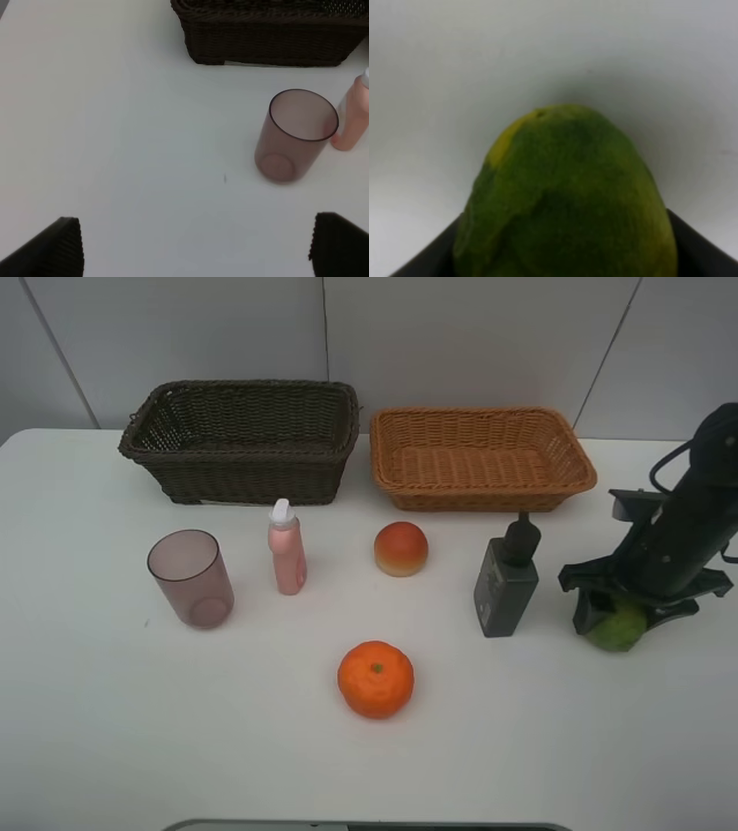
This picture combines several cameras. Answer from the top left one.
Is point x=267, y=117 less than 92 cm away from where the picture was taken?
Yes.

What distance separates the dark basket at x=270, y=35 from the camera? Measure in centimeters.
Somewhere near 49.3 cm.

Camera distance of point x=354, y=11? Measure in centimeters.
Looks like 52.2 cm.

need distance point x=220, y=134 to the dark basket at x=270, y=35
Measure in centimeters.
Somewhere around 15.7 cm.

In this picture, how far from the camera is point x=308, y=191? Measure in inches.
I'd estimate 17.0 in.

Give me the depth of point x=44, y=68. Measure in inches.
Close to 21.5 in.

